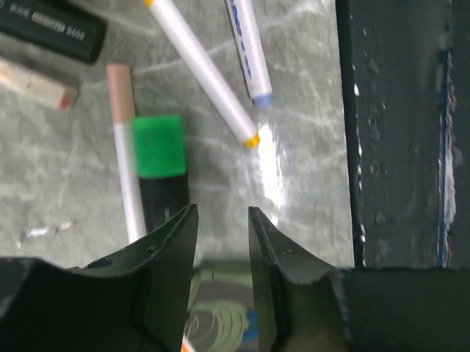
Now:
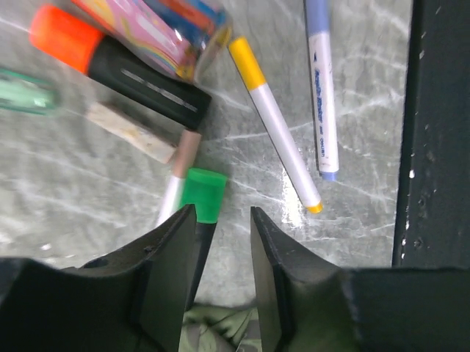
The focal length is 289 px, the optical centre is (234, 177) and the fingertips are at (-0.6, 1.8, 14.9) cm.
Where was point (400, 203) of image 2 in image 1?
[348, 126]
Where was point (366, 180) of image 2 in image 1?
[306, 104]
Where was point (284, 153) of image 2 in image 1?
[204, 82]
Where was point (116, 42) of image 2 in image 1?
out of view
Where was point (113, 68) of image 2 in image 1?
out of view
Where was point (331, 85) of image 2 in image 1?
out of view
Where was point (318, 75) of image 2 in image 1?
out of view
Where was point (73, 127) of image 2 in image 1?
out of view
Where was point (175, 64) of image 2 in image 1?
out of view
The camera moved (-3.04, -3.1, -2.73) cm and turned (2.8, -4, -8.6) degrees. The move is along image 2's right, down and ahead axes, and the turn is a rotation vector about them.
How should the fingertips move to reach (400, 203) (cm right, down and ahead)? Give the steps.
Match in image 1: (348, 126)
Lens distortion: small
Corrected for the turn = (348, 126) rotated by (-2.8, 4, 8.6) degrees = (377, 159)
Shift in y = 159 − 203 = -44 px
Pixels from centre = 159 − 177 = -18 px
Depth = (focal length × move down − pixels from centre × move ahead) ÷ shift = (289 × (-3.1) − (-18) × (-2.73)) ÷ (-44) = (-895.9 − 49.14) ÷ (-44) = -945.04 ÷ (-44) = 21.5 cm
Right of the camera ≈ 12.6 cm
Down from the camera ≈ 1.9 cm
Offset = (right, down, depth) − fingertips = (12.6, 1.9, 21.5) − (-0.6, 1.8, 14.9) = (13.2, 0.1, 6.6) cm
Between the fingers? no
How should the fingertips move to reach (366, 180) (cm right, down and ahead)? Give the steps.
Match in image 1: (306, 104)
Lens distortion: small
Corrected for the turn = (306, 104) rotated by (-2.8, 4, 8.6) degrees = (336, 131)
Shift in y = 131 − 180 = -49 px
Pixels from centre = 131 − 177 = -46 px
Depth = (focal length × move down − pixels from centre × move ahead) ÷ shift = (289 × (-3.1) − (-46) × (-2.73)) ÷ (-49) = (-895.9 − 125.58) ÷ (-49) = -1021.48 ÷ (-49) = 20.8 cm
Right of the camera = (x − centre x) × depth ÷ focal length = (366 − 234) × 20.8 ÷ 289 = 9.5 cm
Down from the camera = (y − centre y) × depth ÷ focal length = (180 − 177) × 20.8 ÷ 289 = 0.2 cm
Offset = (right, down, depth) − fingertips = (9.5, 0.2, 20.8) − (-0.6, 1.8, 14.9) = (10.1, -1.6, 5.9) cm
Between the fingers? no
